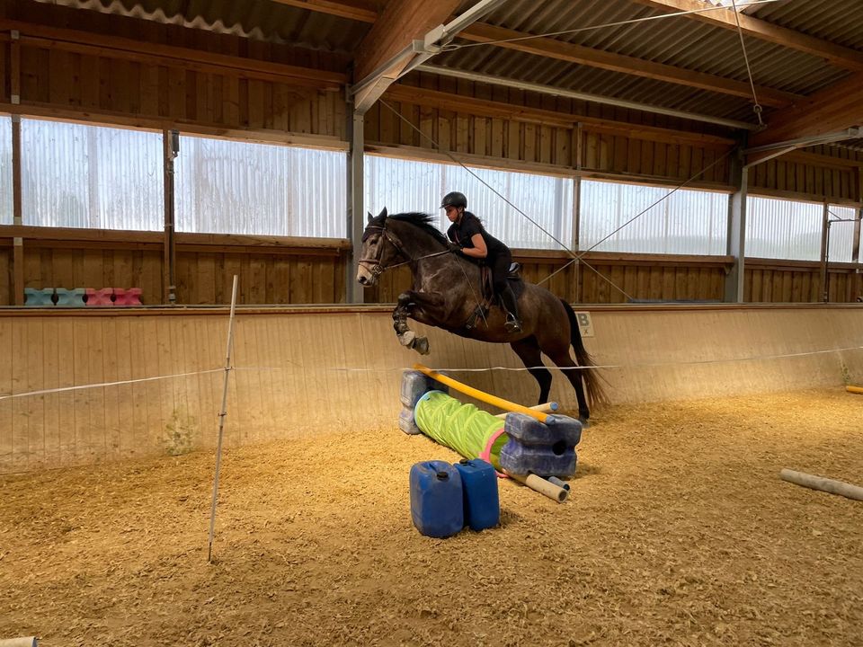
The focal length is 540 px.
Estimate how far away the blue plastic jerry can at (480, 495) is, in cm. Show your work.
Edge pixels: (473, 459), (486, 529)
Physical size ≈ 37.9 cm
Size in pixels = sqrt((486 - 473)^2 + (529 - 459)^2) = 71 px
Depth = focal length * physical size / size in pixels = 540 * 37.9 / 71 = 288.3 cm
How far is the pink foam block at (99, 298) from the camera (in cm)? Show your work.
Edge pixels: (85, 297), (112, 297)
Physical size ≈ 31.6 cm
Size in pixels = 112 - 85 = 27 px
Depth = focal length * physical size / size in pixels = 540 * 31.6 / 27 = 632.0 cm
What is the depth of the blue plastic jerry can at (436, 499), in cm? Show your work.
Edge pixels: (436, 460), (436, 538)
Physical size ≈ 39.7 cm
Size in pixels = 538 - 460 = 78 px
Depth = focal length * physical size / size in pixels = 540 * 39.7 / 78 = 274.8 cm
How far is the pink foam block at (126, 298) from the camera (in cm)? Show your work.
Edge pixels: (113, 297), (143, 297)
Physical size ≈ 34.7 cm
Size in pixels = 143 - 113 = 30 px
Depth = focal length * physical size / size in pixels = 540 * 34.7 / 30 = 624.6 cm
